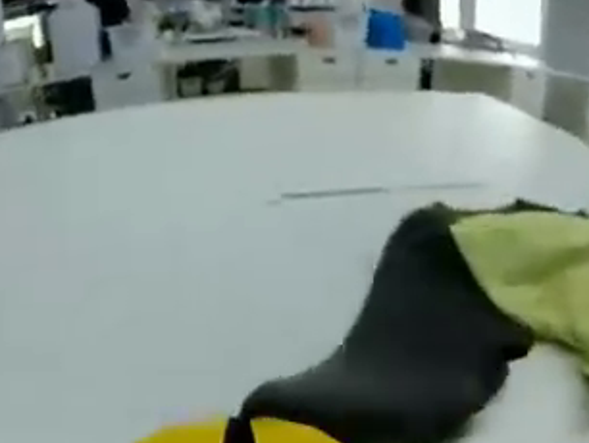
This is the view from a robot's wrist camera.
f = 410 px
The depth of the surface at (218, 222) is 16.6 in.
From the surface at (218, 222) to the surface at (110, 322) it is 6.7 in.
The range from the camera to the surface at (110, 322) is 11.1 in.
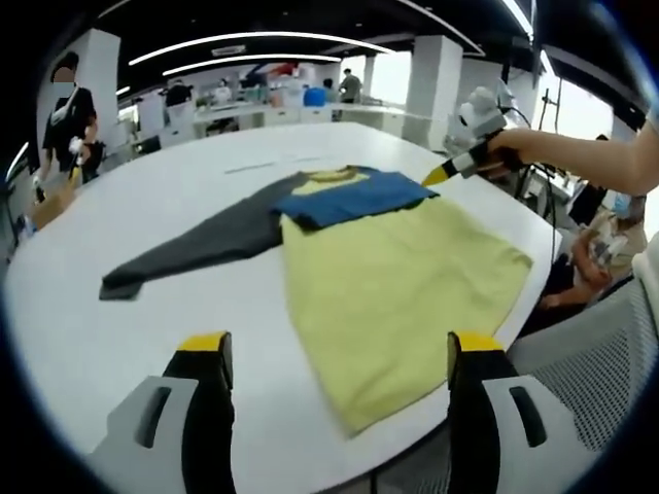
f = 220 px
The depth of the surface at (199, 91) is 161.7 in.
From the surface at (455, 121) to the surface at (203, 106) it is 223.1 in.
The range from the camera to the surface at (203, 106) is 145.5 in.
